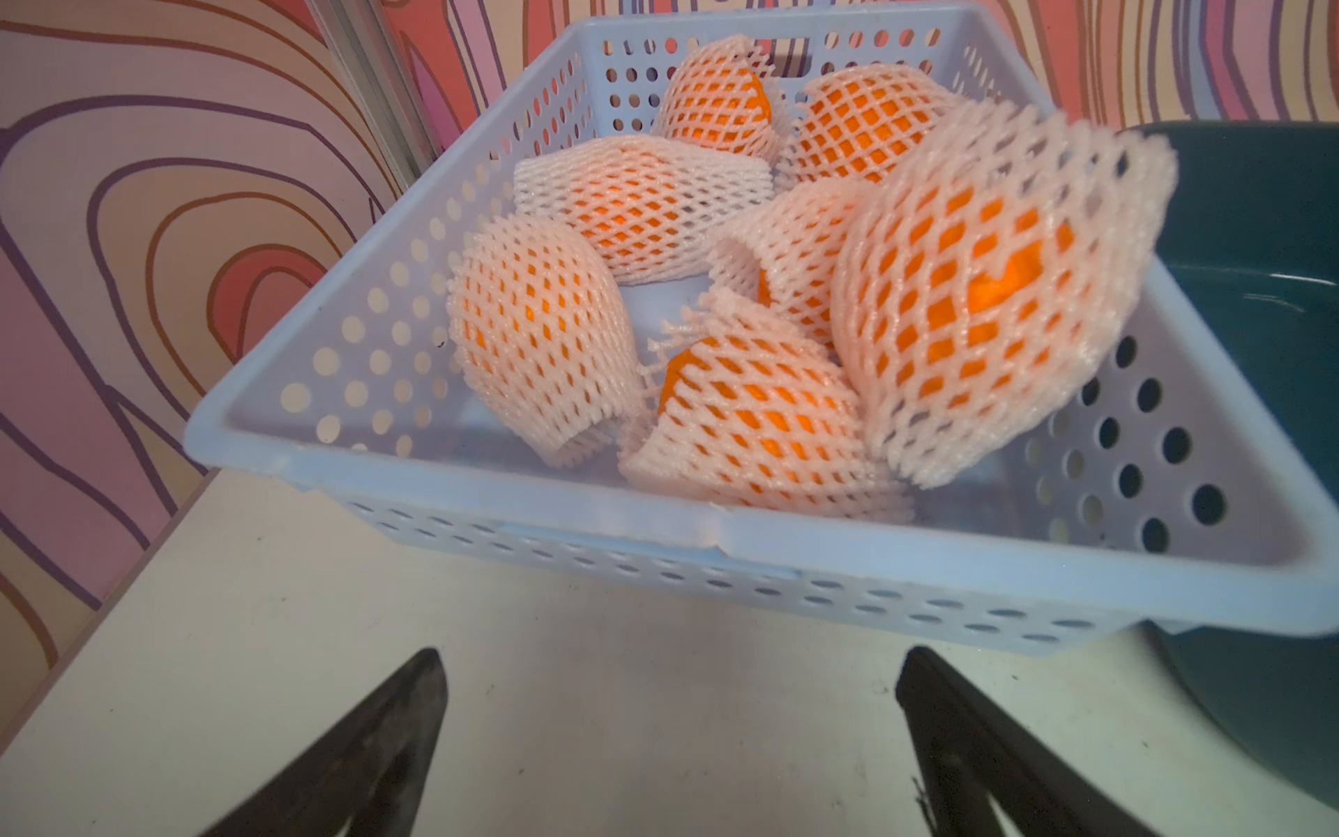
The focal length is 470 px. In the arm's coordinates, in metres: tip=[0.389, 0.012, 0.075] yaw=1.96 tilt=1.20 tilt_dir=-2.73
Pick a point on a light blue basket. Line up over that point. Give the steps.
Light blue basket: at (1025, 568)
Going straight down, the gripper lands at: (685, 736)
Offset right in the picture ≈ 0.064 m
Offset up in the picture ≈ 0.009 m
Picture right, in the arm's axes = (cos(yaw), sin(yaw)) = (cos(1.96), sin(1.96)) = (-0.379, 0.925)
Picture up, in the arm's axes = (-sin(yaw), cos(yaw)) = (-0.925, -0.379)
Move = offset right × picture right + offset up × picture up = 0.064 × (-0.379, 0.925) + 0.009 × (-0.925, -0.379) = (-0.033, 0.056) m
Goal = tip + move = (0.389, 0.012) + (-0.033, 0.056) = (0.356, 0.068) m
Distance to move = √((-0.033)² + 0.056²) = 0.065 m
Lined up to begin with (within 0.02 m)? 0.065 ≥ 0.02, so no
